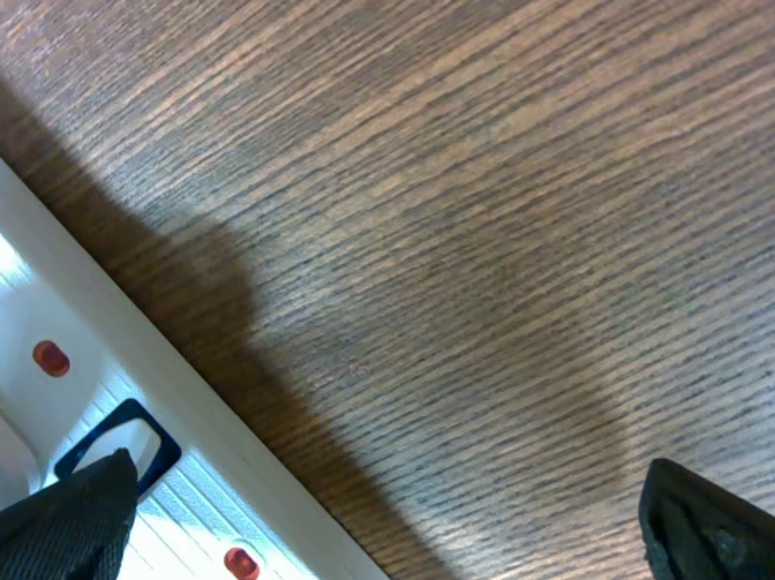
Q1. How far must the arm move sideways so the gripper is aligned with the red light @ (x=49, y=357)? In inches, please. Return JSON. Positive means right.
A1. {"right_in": -2.7}

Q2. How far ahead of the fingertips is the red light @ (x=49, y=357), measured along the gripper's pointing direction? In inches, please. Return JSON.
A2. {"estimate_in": 0.7}

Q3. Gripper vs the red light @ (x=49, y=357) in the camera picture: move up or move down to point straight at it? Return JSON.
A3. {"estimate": "up"}

